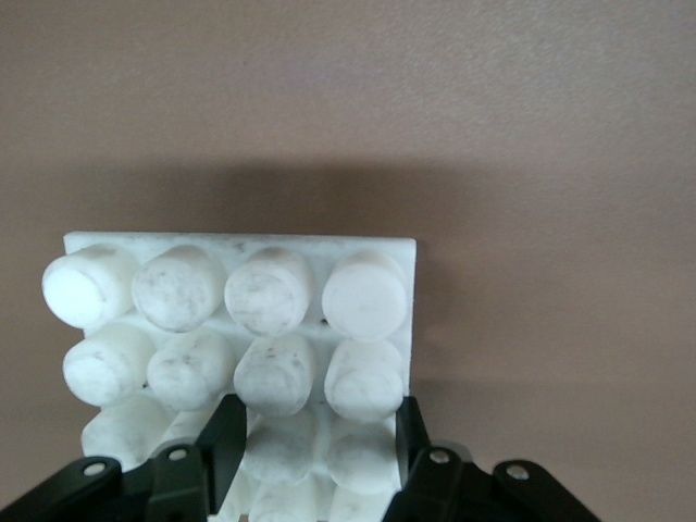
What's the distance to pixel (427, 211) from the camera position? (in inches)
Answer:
5.7 inches
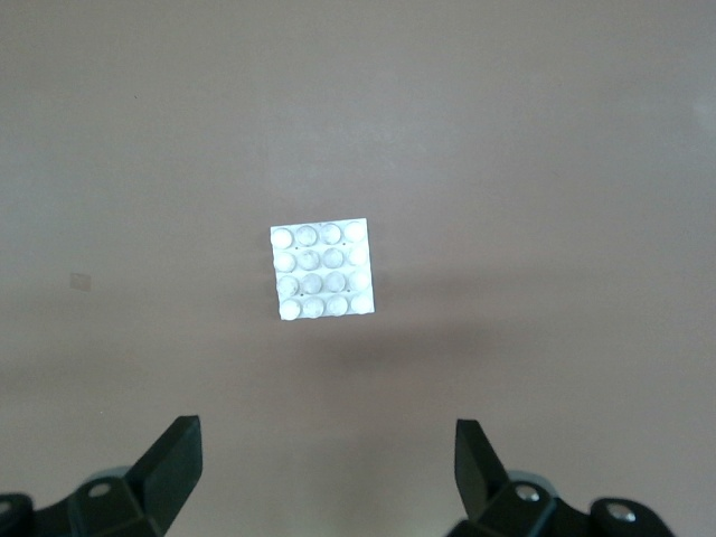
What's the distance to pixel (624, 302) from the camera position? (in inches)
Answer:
22.9 inches
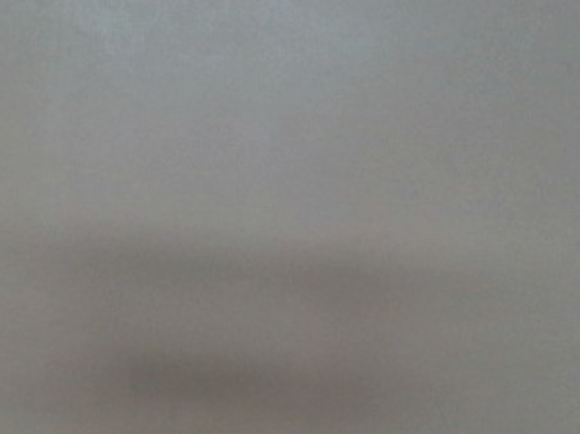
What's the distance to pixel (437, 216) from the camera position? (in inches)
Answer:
23.5 inches
